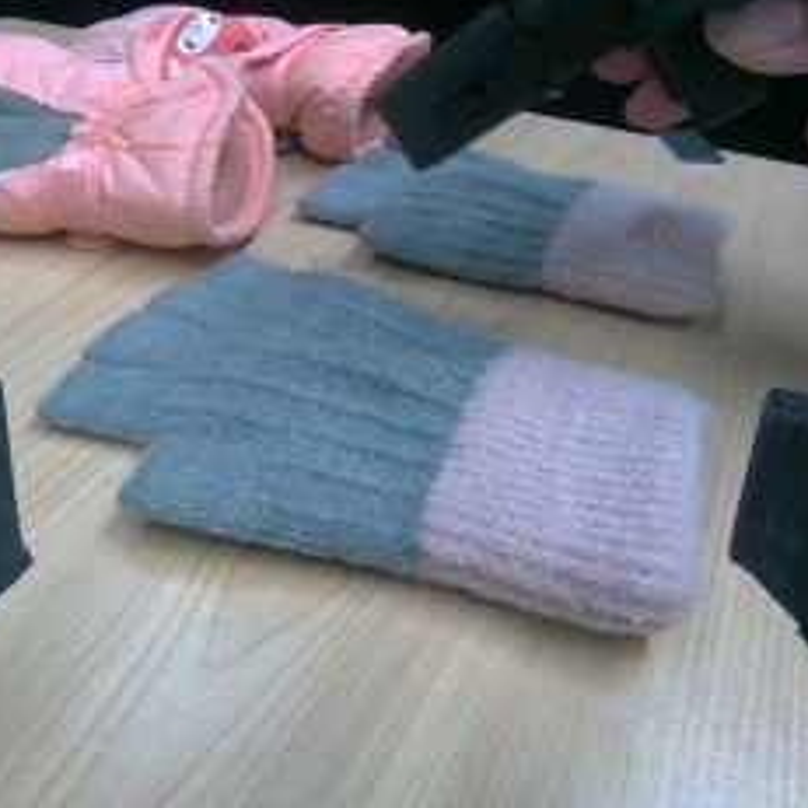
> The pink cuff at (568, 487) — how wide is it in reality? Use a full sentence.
A grasp on the pink cuff at (568, 487) requires a jaw opening of about 2.0 inches.
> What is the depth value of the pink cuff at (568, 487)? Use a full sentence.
Seen from the camera, the pink cuff at (568, 487) lies at a depth of 6.0 inches.
